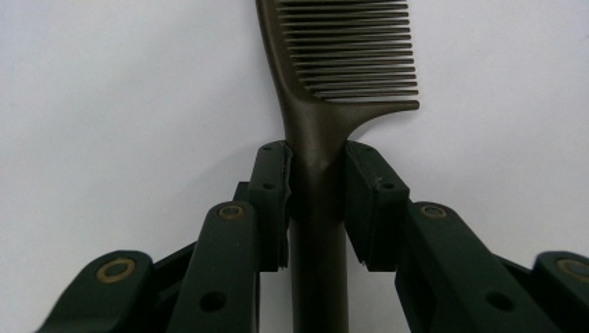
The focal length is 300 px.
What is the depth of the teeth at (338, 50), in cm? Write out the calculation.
Actual size ~ 3.8 cm
Opposite edges: (289, 50), (410, 50)
Apparent size = 410 - 289 = 121 px
Depth = focal length * actual size / apparent size = 300 * 3.8 / 121 = 9.4 cm
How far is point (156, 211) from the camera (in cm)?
10.8
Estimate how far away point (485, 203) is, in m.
0.10
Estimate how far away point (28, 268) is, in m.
0.11
